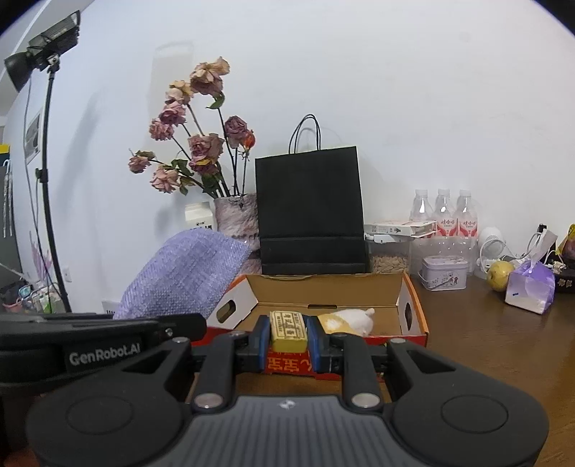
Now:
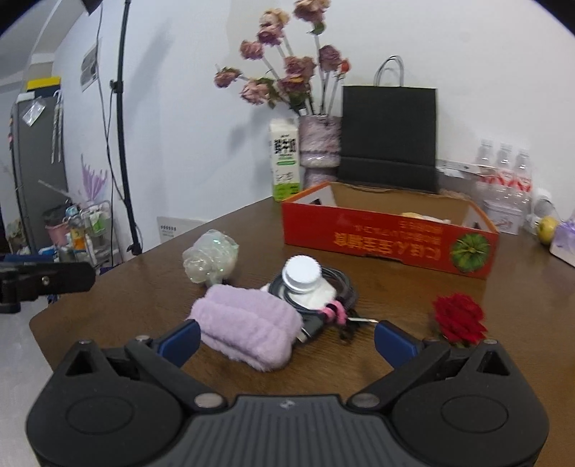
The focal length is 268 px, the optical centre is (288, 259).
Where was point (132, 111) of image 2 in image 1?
[69, 191]
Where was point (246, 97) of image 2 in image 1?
[156, 186]
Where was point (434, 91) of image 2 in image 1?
[354, 149]
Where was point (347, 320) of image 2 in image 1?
out of view
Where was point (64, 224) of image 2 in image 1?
[18, 304]
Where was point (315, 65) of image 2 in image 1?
[222, 141]
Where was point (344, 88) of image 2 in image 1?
[256, 161]
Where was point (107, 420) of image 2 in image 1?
on the gripper
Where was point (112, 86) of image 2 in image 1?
[37, 175]
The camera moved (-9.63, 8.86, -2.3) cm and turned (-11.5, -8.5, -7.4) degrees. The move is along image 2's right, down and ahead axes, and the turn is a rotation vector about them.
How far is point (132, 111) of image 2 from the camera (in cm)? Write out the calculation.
In image 1: (69, 191)
Lens distortion: too large to triangulate
Depth ≈ 110.1 cm
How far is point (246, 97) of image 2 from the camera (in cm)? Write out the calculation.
In image 1: (156, 186)
Lens distortion: too large to triangulate
Depth ≈ 58.2 cm
